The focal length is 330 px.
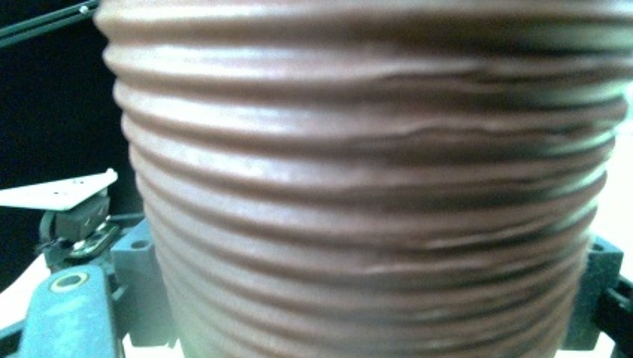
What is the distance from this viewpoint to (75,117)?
3.470 ft

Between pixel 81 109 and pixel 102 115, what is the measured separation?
6.0cm

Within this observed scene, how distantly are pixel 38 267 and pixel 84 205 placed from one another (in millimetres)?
64

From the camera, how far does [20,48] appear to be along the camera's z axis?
3.106 feet

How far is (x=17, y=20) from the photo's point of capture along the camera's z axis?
0.928m

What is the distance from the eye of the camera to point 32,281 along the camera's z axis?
27.3 cm

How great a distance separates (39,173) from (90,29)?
1.618 feet

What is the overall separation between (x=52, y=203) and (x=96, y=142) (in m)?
1.009

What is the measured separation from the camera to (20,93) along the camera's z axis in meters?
0.968

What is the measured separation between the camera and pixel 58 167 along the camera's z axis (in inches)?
41.95

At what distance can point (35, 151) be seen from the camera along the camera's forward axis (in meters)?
1.019

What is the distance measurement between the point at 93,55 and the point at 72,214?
1019 millimetres

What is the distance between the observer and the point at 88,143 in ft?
3.601

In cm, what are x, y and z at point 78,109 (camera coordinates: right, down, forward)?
(-77.9, -23.2, 105.8)

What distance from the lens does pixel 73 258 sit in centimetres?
28.0

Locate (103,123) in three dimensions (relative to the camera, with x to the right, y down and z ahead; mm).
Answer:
(-728, -196, 1108)

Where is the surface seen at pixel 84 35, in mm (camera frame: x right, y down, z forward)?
(-731, -459, 1017)
